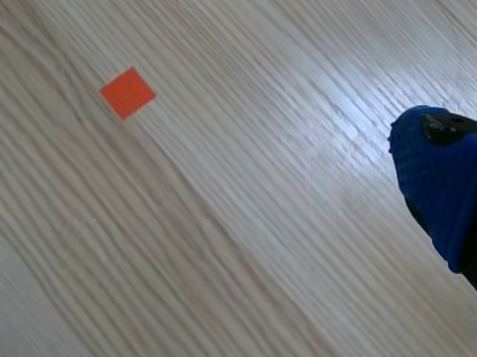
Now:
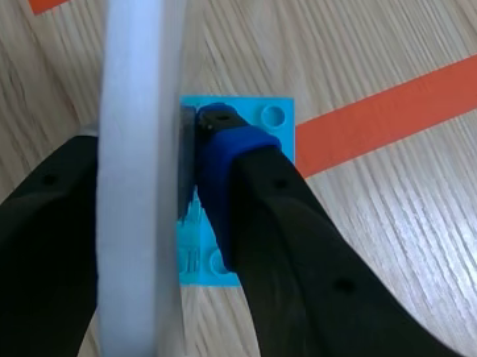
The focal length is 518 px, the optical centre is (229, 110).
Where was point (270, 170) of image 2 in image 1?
on the gripper
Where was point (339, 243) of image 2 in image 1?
on the gripper
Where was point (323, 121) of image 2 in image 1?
out of view
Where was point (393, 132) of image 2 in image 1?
out of view
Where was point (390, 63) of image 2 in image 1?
out of view
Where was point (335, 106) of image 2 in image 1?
out of view
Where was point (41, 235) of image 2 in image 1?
on the gripper
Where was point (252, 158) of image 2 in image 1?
on the gripper
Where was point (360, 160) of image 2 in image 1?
out of view
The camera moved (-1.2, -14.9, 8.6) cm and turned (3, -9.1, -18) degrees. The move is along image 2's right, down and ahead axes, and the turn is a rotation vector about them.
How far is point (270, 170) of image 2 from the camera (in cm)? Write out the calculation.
Match in image 1: it moves with the camera, so can't triangulate
Depth by eye ≈ 9.9 cm
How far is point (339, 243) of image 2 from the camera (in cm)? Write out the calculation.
Match in image 1: it moves with the camera, so can't triangulate
Depth by eye ≈ 7.6 cm
